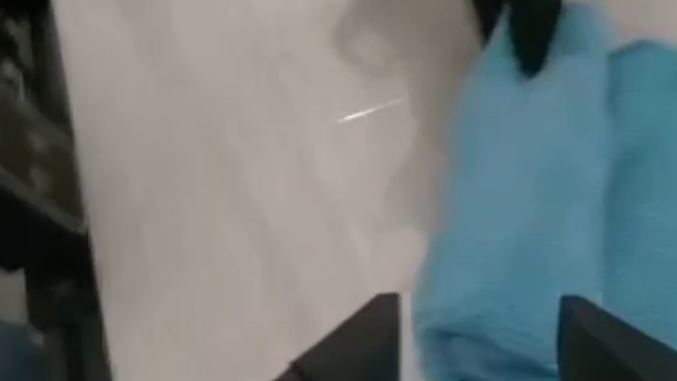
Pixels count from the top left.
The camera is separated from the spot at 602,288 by 16.1 cm.
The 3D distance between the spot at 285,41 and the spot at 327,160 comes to 6.9 cm.
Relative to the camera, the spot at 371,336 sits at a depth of 8.4 cm.
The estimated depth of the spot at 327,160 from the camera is 22.3 cm.
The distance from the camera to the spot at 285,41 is 26.3 cm.
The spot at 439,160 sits 21.3 cm from the camera.
